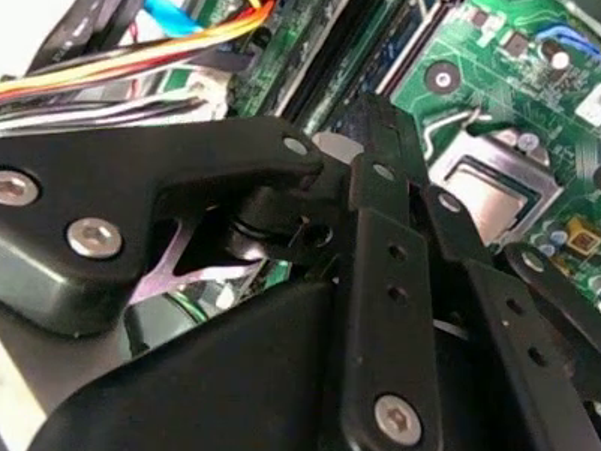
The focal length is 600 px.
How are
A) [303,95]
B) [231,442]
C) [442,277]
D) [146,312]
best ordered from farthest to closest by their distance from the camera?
[146,312]
[303,95]
[442,277]
[231,442]

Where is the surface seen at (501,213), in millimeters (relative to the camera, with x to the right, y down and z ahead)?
(74, -4, 216)

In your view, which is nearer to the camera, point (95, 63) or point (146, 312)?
point (95, 63)

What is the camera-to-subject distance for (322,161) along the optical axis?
0.123 m

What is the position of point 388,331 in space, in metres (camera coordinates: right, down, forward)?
(0.012, 0.014, 0.078)

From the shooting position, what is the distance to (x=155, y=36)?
165 millimetres

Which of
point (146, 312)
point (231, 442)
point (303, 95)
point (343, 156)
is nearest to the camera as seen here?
point (231, 442)

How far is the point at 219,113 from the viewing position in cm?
18.6

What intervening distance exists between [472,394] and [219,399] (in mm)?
38

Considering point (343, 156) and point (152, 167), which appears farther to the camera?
point (343, 156)

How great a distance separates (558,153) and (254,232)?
140 millimetres

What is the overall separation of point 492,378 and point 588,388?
0.102 feet

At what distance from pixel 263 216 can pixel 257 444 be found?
0.175 ft

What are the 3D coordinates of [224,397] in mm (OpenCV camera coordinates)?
(-8, 19, 68)

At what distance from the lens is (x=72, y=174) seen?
3.31 inches

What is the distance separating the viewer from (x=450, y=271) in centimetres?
10.8

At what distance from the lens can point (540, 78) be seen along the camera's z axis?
191 millimetres

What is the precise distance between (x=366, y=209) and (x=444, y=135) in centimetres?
11.3

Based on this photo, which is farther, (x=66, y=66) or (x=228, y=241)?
(x=66, y=66)

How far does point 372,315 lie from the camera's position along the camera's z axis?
80mm

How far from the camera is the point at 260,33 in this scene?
0.587 feet

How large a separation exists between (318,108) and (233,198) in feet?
0.332

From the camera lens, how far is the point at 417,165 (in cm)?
14.3
